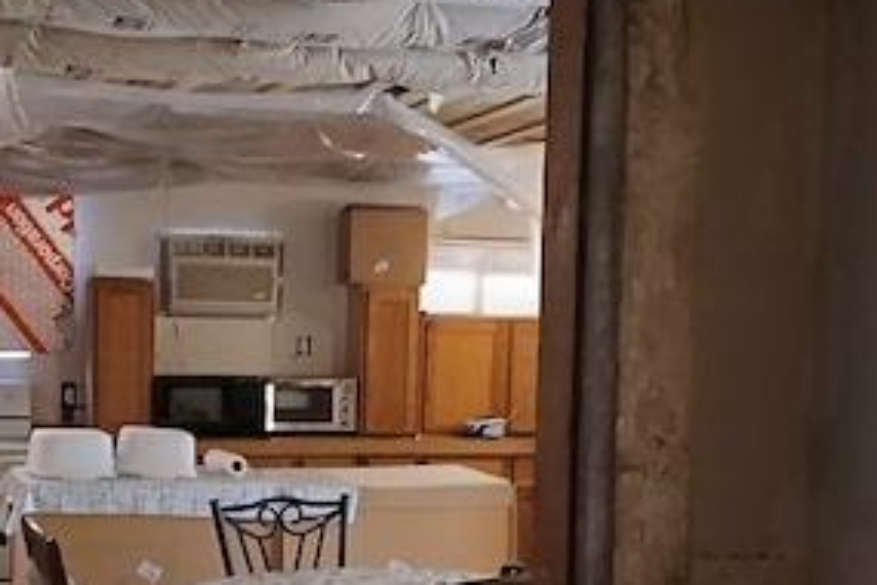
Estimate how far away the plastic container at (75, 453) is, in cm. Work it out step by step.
Endpoints: (26, 455), (114, 454)
Actual span ~ 31.6 cm
Apparent span = sqrt((114 - 26)**2 + (455 - 454)**2) = 88 px
Focal length ~ 1310 px
Distance = focal length * actual span / apparent span = 1310 * 31.6 / 88 = 470.4 cm
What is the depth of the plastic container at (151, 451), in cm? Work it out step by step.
Endpoints: (115, 451), (196, 454)
Actual span ~ 30.1 cm
Apparent span = sqrt((196 - 115)**2 + (454 - 451)**2) = 81 px
Distance = focal length * actual span / apparent span = 1310 * 30.1 / 81 = 486.8 cm
